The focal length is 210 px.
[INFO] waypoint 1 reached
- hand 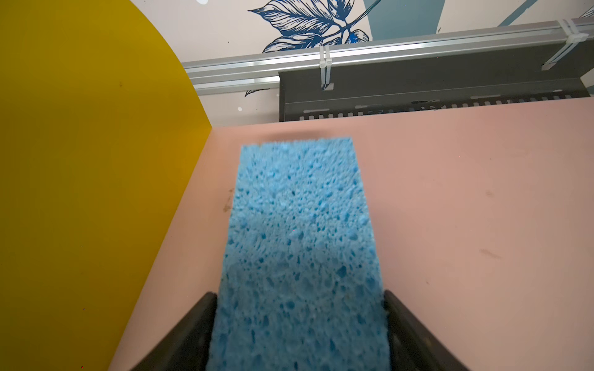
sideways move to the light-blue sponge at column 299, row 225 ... right 0.3 centimetres
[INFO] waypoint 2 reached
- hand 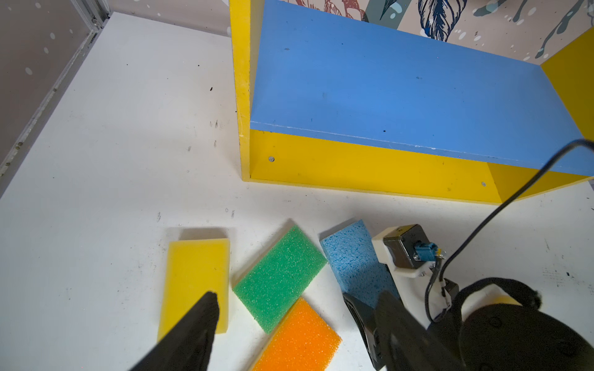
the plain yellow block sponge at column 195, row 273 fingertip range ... 20.0 centimetres
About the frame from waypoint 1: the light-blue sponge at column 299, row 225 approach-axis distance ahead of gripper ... 2.6 centimetres
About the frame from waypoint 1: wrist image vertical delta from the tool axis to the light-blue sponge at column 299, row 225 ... up 1.9 centimetres
